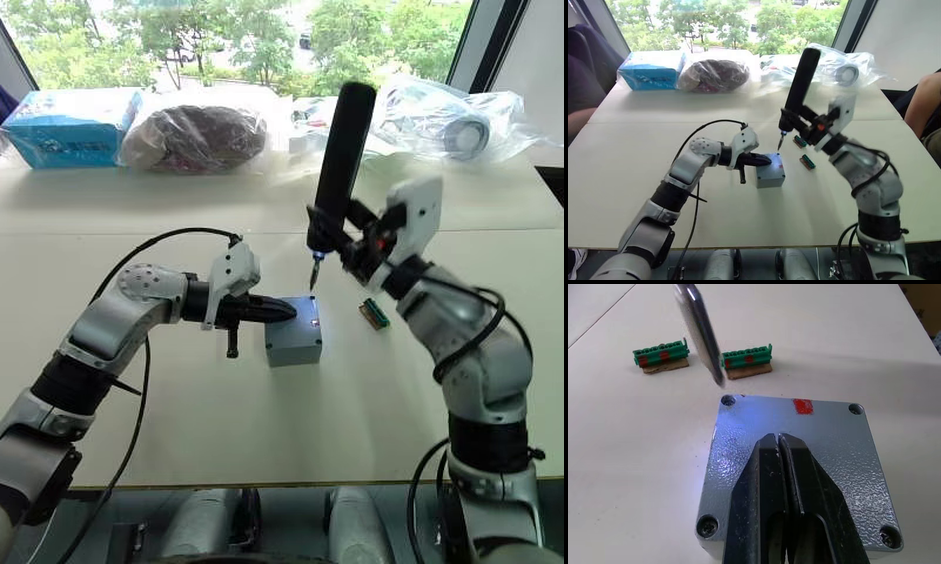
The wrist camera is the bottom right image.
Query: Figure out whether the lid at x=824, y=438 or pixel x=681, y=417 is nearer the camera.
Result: the lid at x=824, y=438
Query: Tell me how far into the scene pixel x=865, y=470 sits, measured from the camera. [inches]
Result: around 4.1in
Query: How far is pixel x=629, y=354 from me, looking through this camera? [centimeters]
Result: around 22.9cm
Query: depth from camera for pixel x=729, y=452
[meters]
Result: around 0.105m
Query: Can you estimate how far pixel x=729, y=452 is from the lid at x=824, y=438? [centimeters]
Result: around 4.6cm
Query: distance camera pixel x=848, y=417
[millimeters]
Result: around 120mm
